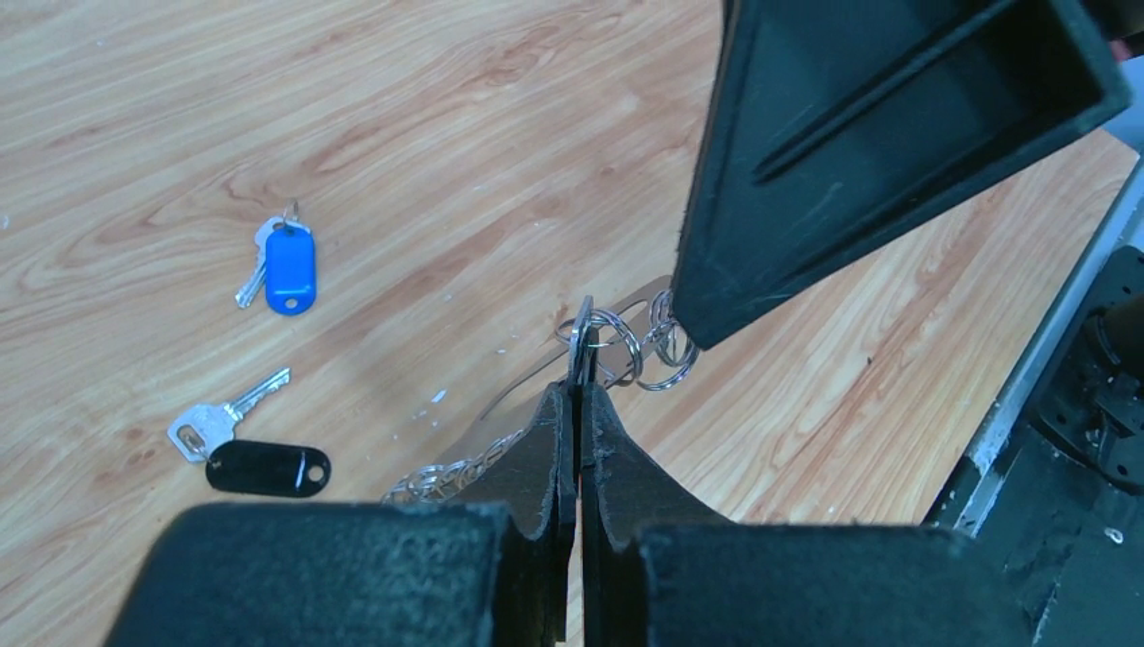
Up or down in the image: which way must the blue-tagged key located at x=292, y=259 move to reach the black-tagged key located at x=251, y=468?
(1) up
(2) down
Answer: (2) down
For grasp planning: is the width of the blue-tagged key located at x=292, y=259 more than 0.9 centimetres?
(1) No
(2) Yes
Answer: (2) Yes
